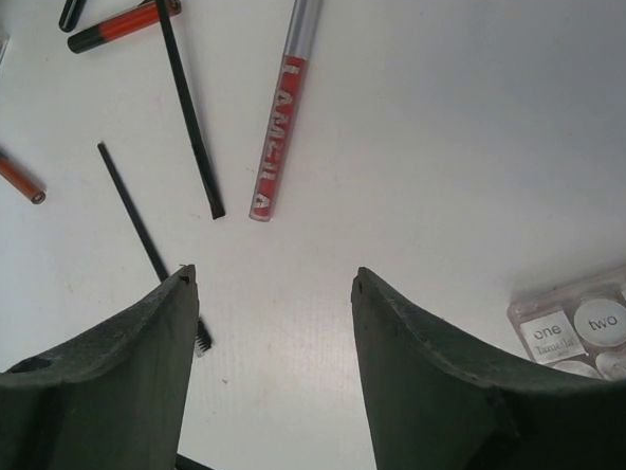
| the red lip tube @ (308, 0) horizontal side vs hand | right |
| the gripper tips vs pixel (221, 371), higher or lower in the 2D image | higher |
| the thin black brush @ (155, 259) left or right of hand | left |
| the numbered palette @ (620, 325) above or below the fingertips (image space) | below |
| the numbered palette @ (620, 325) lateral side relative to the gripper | right |
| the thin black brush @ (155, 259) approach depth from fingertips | 10 centimeters |
